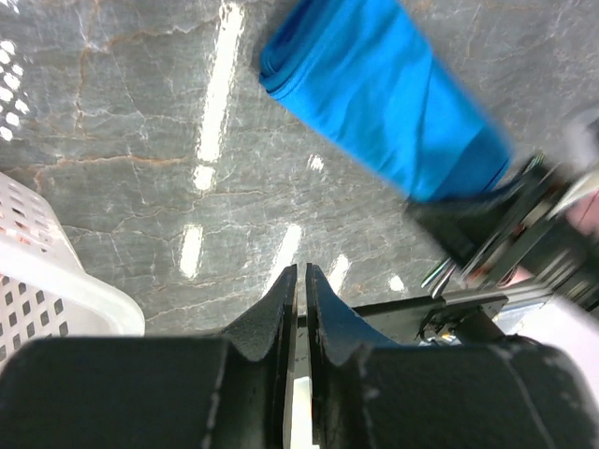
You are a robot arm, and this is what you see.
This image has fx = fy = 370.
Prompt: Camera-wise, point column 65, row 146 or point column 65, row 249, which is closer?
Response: point column 65, row 249

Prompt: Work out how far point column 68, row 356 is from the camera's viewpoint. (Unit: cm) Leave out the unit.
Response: 3.3

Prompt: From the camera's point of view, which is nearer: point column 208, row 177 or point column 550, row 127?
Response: point column 208, row 177

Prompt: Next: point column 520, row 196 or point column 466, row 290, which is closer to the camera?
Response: point column 520, row 196

